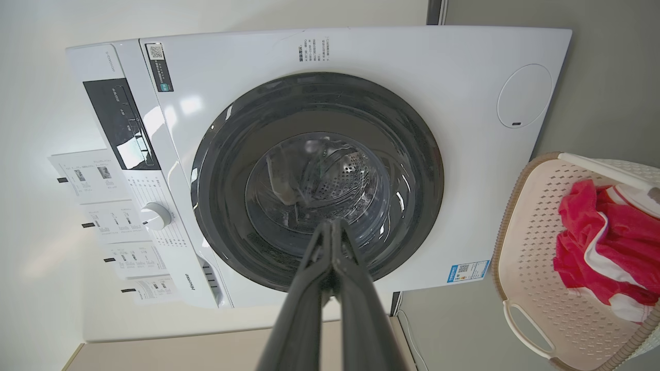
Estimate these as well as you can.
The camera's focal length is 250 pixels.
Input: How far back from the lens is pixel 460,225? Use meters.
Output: Estimated at 0.563 m.
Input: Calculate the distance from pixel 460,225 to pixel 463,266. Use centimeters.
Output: 14.0 cm
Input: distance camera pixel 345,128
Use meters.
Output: Its depth is about 0.451 m.
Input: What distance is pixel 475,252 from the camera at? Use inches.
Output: About 24.0 in.
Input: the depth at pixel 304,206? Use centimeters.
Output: I'd say 56.5 cm.
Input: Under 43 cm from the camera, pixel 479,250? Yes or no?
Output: No.
